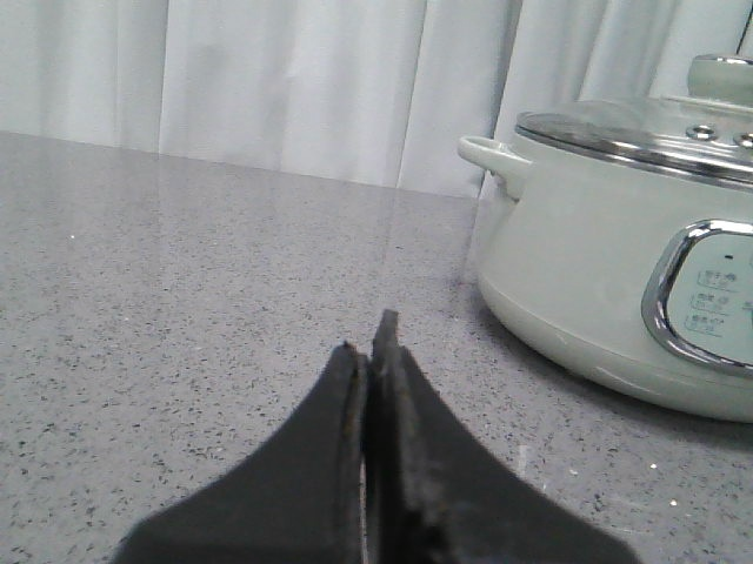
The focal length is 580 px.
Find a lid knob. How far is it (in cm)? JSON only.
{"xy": [718, 76], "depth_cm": 34.5}
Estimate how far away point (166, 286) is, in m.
0.388
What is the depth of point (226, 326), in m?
0.347
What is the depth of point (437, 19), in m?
0.708
